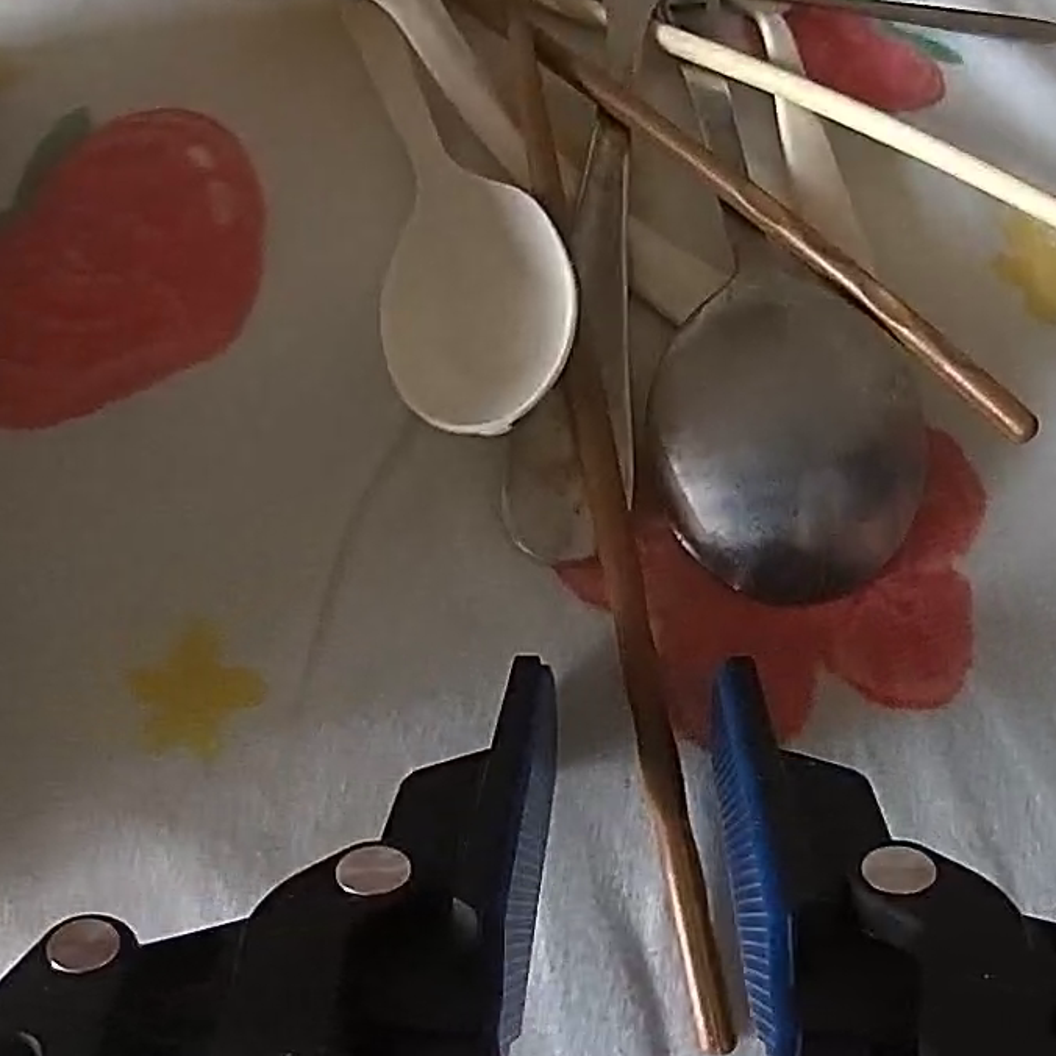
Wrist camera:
Q: In image pixels, stepping by dx = x of the pale chopstick seen at (936, 161) minus x of the brown chopstick seen at (639, 622) moves you which way, left or right?
(A) right
(B) left
A: A
Q: If the image were flipped left-to-right, on which side of the cream spoon seen at (467, 310) would the pale chopstick seen at (936, 161) be, right or left?
(A) left
(B) right
A: A
Q: The arm must reach the cream spoon seen at (467, 310), starting from the brown chopstick seen at (639, 622); which direction across the image is that, left or right?
(A) right
(B) left
A: B
